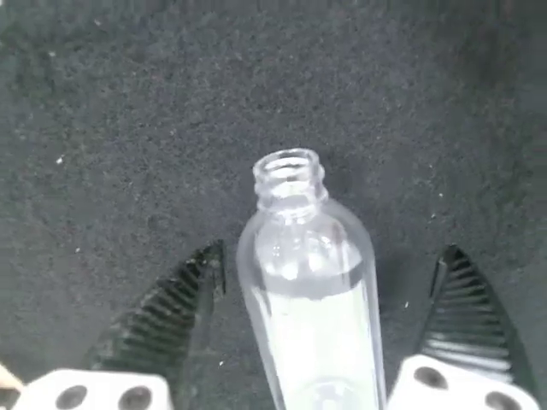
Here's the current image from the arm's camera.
(1) How far away does the uncapped bottle located at (308, 295) sit from the point where this was shot?
Options: 201 mm | 118 mm
Solution: 118 mm
(2) So how far away from us is pixel (500, 95) in this picture?
Options: 120 mm | 61 mm
Solution: 120 mm
(3) Which is the closer of the two, pixel (461, 27) or pixel (466, 353)?
Options: pixel (466, 353) | pixel (461, 27)
Solution: pixel (466, 353)
(4) Estimate how far from the lens pixel (366, 149) is.
Options: 127 mm | 71 mm
Solution: 127 mm
(5) I want to know how far pixel (440, 131) is from the camera.
Options: 125 mm | 43 mm | 74 mm | 211 mm
Solution: 125 mm
(6) Where along the depth axis is pixel (112, 29), counting from the camera?
Options: 110 mm | 240 mm
Solution: 110 mm
(7) How far away does pixel (249, 38) sit from the point where this was shot?
Options: 112 mm | 458 mm | 226 mm
Solution: 112 mm
